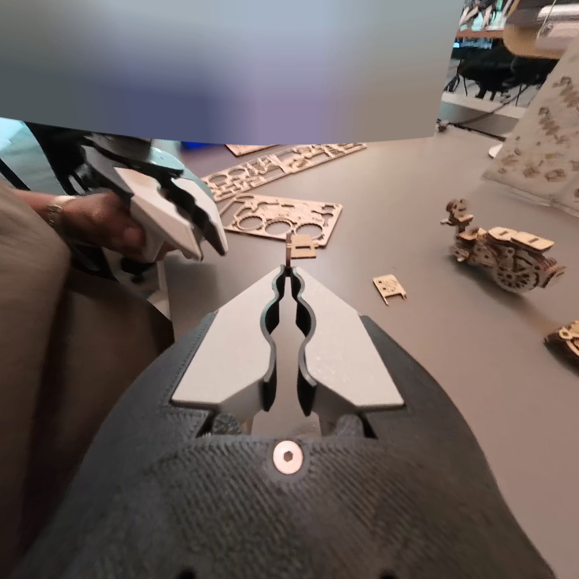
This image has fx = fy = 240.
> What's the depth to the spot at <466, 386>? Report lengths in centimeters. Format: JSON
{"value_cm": 17.4}
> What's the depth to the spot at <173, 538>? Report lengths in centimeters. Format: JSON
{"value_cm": 4.0}
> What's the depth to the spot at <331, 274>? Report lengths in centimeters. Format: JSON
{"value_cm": 25.8}
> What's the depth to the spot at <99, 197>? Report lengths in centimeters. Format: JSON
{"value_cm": 22.7}
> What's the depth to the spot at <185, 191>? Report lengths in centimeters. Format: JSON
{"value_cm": 21.1}
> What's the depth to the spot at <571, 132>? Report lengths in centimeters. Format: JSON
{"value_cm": 26.4}
